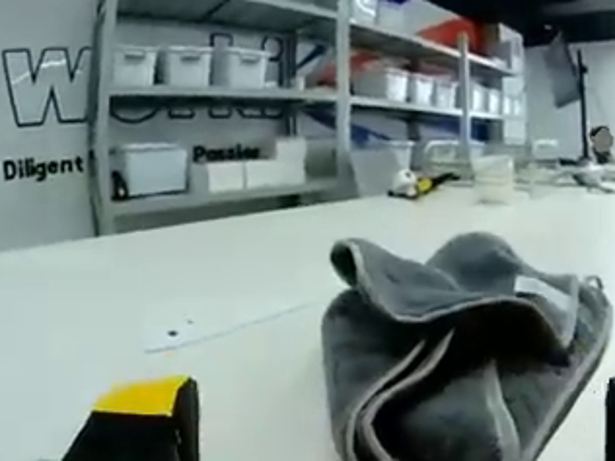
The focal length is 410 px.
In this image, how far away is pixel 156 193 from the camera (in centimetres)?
220.7

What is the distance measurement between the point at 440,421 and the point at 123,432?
0.13 meters

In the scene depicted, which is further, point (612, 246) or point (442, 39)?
point (442, 39)

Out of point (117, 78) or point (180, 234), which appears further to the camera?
point (117, 78)

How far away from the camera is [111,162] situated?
7.051ft

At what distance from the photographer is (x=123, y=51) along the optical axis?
184.6 cm

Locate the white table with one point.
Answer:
(22, 360)

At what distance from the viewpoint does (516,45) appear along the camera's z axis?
4451mm

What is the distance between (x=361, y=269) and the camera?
0.24m

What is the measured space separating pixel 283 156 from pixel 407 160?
966mm

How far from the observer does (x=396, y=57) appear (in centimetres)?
367.1

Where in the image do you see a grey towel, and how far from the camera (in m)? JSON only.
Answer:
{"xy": [460, 370], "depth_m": 0.218}

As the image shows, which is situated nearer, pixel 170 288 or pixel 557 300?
pixel 557 300

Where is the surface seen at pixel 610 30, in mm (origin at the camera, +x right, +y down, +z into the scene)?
(4127, -2853, 4152)

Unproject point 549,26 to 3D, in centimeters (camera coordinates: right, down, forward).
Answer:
(312.4, -275.8, 433.4)

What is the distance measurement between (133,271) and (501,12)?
17.449 ft

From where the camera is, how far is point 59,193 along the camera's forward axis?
2.16 metres

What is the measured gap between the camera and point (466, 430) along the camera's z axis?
14.8cm

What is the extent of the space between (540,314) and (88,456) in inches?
9.43
